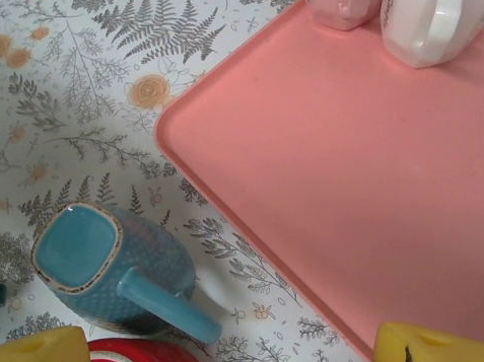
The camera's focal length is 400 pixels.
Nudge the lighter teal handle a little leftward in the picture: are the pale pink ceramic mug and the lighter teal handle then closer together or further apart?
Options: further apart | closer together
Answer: further apart
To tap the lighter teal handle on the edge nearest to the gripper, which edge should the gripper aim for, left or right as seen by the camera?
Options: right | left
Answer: right
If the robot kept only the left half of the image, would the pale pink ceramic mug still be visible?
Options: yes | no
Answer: no
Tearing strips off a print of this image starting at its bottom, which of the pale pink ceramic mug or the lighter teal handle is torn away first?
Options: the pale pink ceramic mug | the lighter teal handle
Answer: the lighter teal handle
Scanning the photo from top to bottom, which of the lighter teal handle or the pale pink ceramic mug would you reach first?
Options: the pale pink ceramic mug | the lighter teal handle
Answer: the pale pink ceramic mug
